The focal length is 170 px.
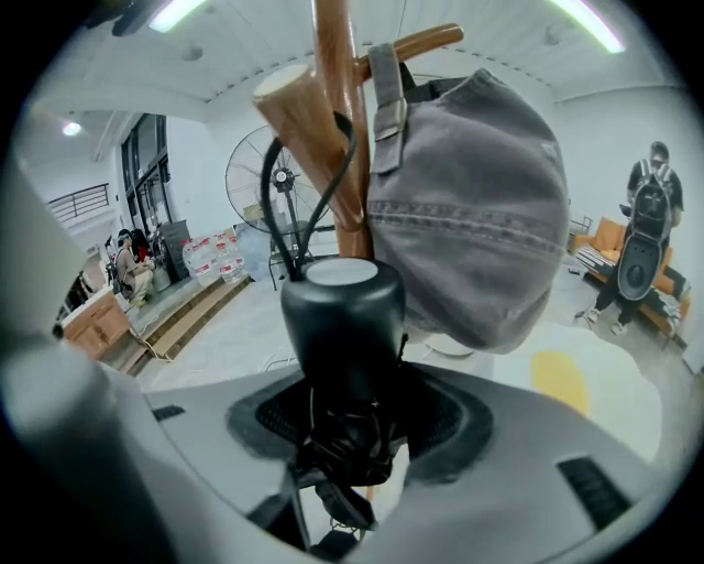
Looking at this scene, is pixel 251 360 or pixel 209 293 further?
pixel 209 293

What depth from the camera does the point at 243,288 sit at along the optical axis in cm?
192.8

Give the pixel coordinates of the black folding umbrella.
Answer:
[341,320]

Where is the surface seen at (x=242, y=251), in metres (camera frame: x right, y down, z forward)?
(-1.507, -0.355, 1.873)

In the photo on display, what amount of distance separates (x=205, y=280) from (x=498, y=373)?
2.781m

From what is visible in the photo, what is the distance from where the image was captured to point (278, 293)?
172.3 centimetres

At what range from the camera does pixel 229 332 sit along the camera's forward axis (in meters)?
1.191

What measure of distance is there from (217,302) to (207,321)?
243mm

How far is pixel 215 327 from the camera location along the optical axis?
4.080 ft

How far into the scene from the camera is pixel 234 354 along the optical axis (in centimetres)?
97.9

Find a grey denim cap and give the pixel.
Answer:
(474, 209)

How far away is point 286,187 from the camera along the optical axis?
3.345 ft

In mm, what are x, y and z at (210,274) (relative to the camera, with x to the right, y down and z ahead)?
(-1902, -55, 1705)

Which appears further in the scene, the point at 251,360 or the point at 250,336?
the point at 250,336

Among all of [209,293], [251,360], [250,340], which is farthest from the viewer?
[209,293]

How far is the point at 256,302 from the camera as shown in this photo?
1.596m

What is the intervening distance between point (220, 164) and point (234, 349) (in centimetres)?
271.1

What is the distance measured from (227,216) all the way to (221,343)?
7.091ft

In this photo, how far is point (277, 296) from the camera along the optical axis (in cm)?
166.1
